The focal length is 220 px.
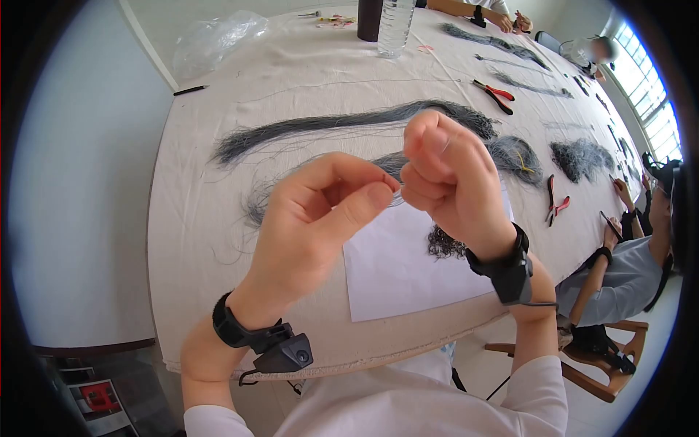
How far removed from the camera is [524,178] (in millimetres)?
327

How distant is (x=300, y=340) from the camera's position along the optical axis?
0.169 metres

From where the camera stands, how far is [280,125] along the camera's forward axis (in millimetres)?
345

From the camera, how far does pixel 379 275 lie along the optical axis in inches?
11.20

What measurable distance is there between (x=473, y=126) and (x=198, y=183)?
1.682 feet

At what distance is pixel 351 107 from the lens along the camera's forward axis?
1.178 ft

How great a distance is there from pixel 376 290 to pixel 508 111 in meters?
0.488

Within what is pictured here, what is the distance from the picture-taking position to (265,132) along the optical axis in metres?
0.336

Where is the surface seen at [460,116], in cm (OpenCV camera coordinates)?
(21.4, -19.8, 35.7)

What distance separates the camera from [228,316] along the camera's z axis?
0.489 ft

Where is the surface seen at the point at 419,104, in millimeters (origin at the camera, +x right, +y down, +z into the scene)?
(133, -215, 364)

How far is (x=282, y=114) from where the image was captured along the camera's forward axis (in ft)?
1.160

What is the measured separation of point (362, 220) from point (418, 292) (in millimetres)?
195

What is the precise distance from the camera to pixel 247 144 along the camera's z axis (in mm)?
330

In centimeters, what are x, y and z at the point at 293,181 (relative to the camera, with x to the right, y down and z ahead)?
(-3.6, -2.5, 14.0)
